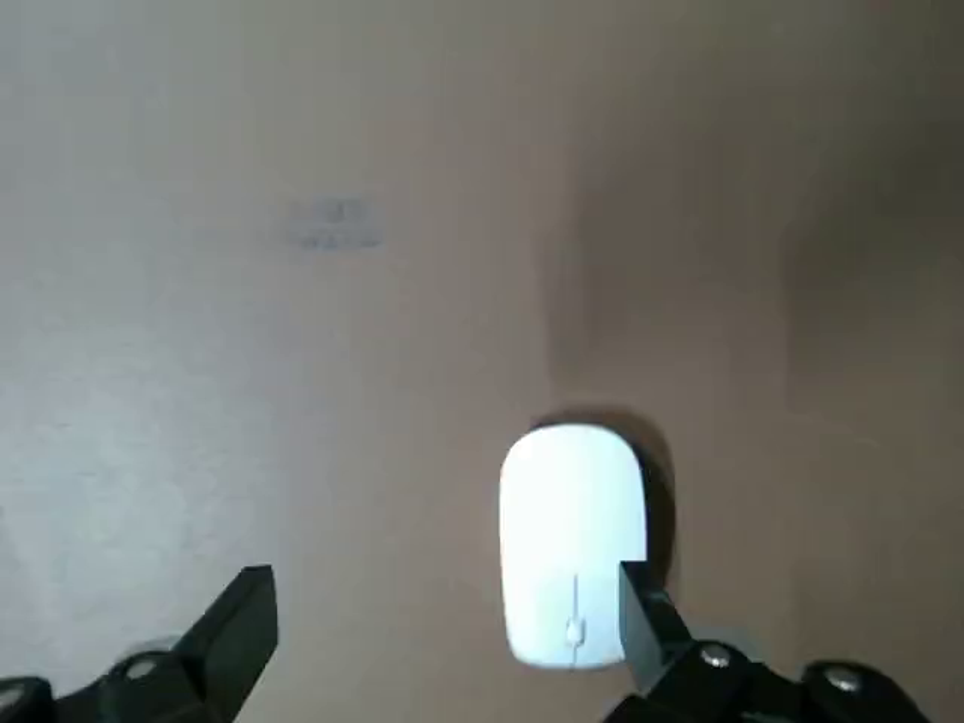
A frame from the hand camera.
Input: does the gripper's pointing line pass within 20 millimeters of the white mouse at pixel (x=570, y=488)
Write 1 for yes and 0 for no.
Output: 0
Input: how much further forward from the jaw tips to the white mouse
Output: Around 76 millimeters
